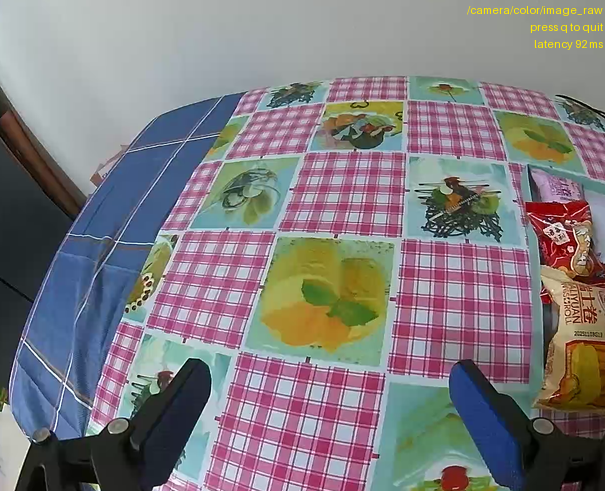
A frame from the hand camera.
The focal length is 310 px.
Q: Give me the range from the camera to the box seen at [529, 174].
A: 23.9 centimetres.
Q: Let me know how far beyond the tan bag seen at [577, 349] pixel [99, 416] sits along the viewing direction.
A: 12.3 centimetres.
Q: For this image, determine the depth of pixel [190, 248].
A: 32.8 centimetres.
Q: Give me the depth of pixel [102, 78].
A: 61.9 centimetres.
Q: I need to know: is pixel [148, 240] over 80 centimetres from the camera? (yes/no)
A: No.
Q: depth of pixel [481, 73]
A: 38.0 centimetres.
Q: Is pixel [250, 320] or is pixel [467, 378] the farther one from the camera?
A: Pixel [250, 320].
